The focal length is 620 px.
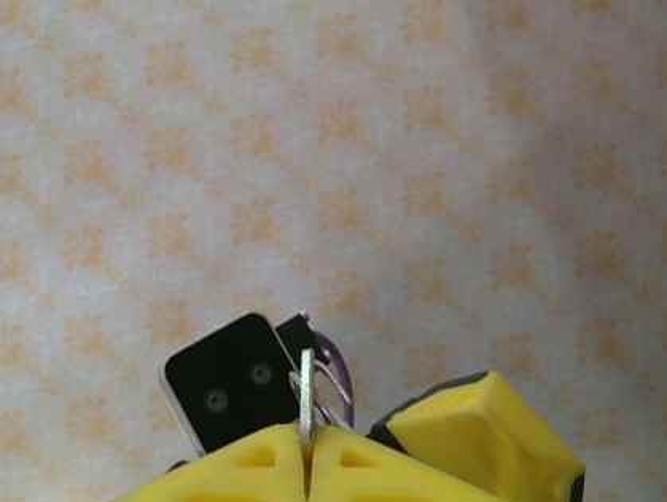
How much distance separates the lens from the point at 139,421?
0.679 m

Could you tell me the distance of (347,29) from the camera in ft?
2.195

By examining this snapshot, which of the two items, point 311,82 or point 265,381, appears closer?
point 265,381

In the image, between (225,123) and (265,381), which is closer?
(265,381)

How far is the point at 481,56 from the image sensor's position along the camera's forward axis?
67.4 centimetres

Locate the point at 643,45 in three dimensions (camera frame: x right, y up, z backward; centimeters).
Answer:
(33.8, 22.4, -67.7)

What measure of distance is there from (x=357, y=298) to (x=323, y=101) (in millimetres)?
217

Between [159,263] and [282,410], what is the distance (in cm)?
48.8

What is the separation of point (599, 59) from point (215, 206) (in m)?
0.447

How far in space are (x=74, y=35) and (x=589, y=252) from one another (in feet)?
2.006

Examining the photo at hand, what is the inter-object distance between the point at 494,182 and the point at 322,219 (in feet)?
0.625

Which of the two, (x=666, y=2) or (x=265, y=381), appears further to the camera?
(x=666, y=2)

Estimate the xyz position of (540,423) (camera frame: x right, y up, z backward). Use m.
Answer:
(0.051, -0.042, -0.157)

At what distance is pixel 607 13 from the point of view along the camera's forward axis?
2.214ft

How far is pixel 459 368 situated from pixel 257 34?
0.425 m

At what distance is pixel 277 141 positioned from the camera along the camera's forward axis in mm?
671

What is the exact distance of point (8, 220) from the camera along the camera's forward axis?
669 mm

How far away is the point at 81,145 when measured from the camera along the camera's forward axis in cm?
66.7

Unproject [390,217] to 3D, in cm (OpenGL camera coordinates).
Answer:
(6.1, 3.7, -67.7)

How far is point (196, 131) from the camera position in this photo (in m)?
0.669

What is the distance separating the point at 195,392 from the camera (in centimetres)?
21.0
